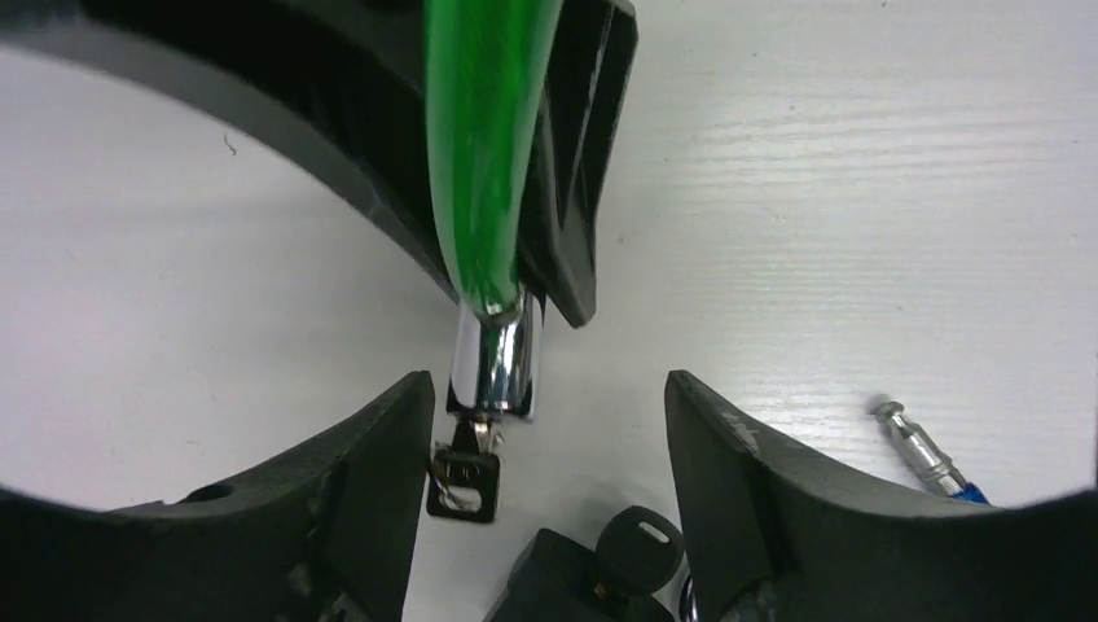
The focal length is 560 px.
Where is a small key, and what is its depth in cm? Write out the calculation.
Pixel: (638, 550)
Edge pixels: (616, 589), (661, 516)
Size in pixels = √((661 - 616)² + (589 - 516)²) = 86 px
Actual size ≈ 2.8 cm
Distance = focal length · actual size / size in pixels = 560 · 2.8 / 86 = 18.2 cm
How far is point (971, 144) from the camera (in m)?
0.18
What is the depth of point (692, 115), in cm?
19.1
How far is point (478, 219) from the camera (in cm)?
8.0
